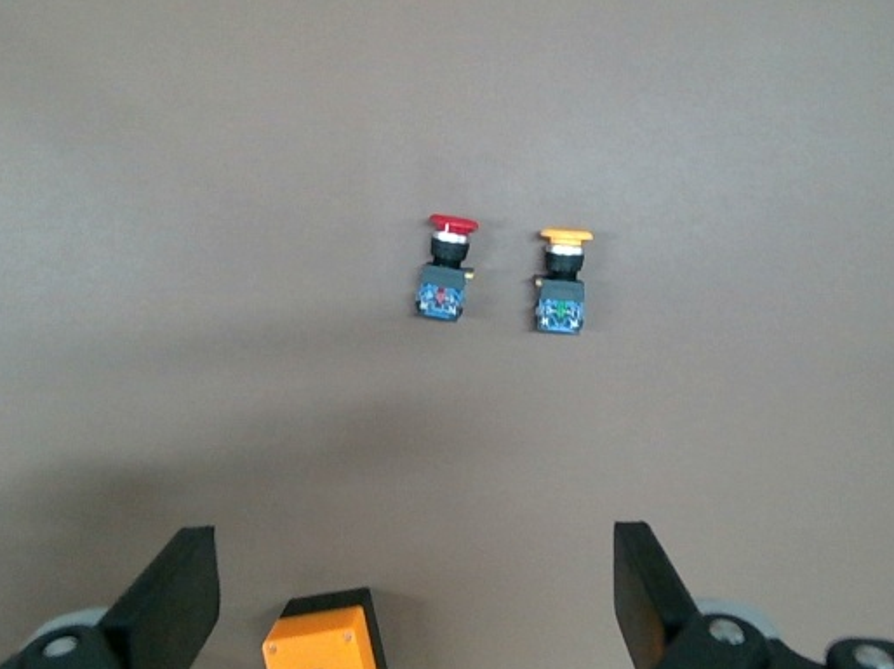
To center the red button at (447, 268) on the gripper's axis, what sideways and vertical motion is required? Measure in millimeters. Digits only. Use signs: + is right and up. [5, 36]
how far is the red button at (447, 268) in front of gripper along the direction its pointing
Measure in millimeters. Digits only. 356
